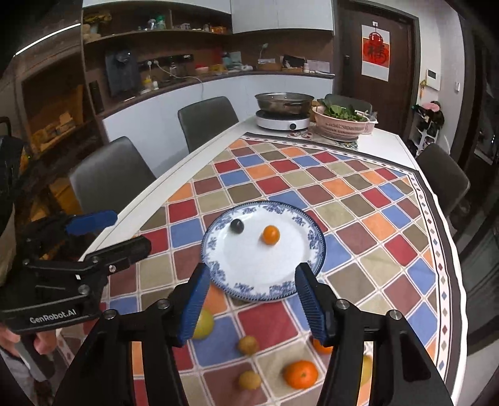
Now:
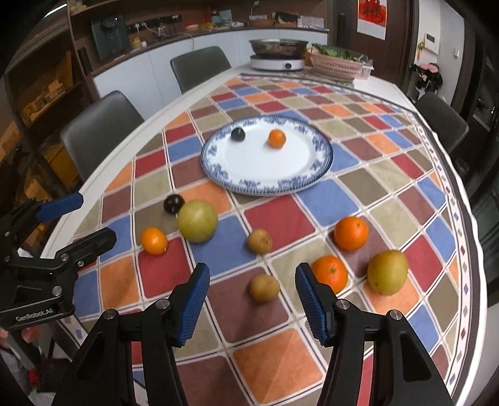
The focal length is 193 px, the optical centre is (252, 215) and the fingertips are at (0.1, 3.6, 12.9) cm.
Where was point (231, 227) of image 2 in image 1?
[226, 326]
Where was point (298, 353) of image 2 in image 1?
out of view
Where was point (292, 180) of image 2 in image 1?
[283, 286]
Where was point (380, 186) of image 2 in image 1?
[368, 282]
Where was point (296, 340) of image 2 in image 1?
out of view
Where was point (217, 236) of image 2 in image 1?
[213, 334]
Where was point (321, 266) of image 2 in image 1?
[294, 371]
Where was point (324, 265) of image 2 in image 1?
[297, 371]
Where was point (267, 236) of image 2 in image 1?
[255, 342]
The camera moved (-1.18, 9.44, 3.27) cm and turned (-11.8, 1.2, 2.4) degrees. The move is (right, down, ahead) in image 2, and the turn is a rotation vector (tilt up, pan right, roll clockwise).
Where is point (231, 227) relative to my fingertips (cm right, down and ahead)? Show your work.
Match in image 1: (226, 326)
Lens distortion: too large to triangulate
Depth ≈ 23.6 cm
Right of the camera = (x - centre x) × depth / focal length = (231 - 252) × 23.6 / 193 = -2.6 cm
Down from the camera = (y - centre y) × depth / focal length = (227 - 215) × 23.6 / 193 = 1.5 cm
From the fingertips = (right, down, depth) - fingertips = (-2.6, 1.5, 23.6) - (0.1, 3.6, 12.9) = (-2.7, -2.1, 10.7) cm
Between the fingers? no
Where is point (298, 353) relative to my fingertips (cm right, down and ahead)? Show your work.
Match in image 1: out of view, so can't triangulate
Depth ≈ 14.8 cm
Right of the camera ≈ 4.5 cm
Down from the camera ≈ 13.4 cm
From the fingertips = (right, down, depth) - fingertips = (4.5, 13.4, 14.8) - (0.1, 3.6, 12.9) = (4.4, 9.8, 1.9) cm
Between the fingers? no
